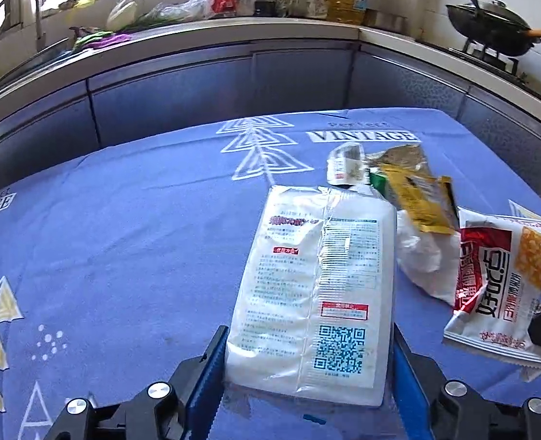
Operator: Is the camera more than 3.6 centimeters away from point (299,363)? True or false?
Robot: True.
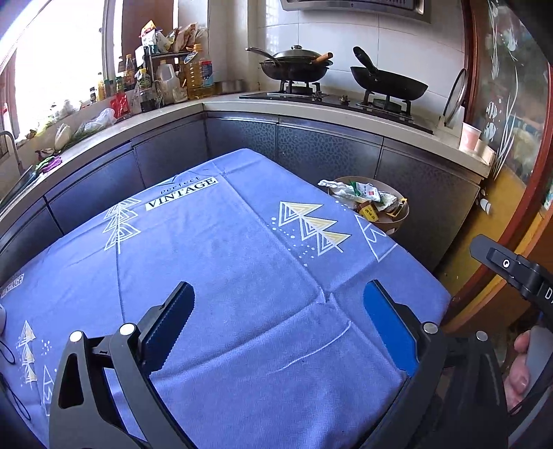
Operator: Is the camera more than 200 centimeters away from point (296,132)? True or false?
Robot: False.
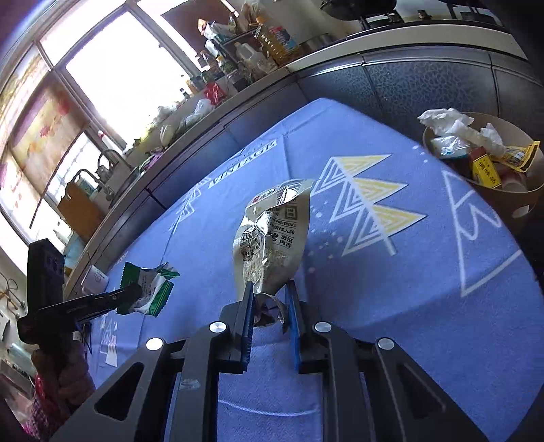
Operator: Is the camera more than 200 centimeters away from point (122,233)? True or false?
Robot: False.
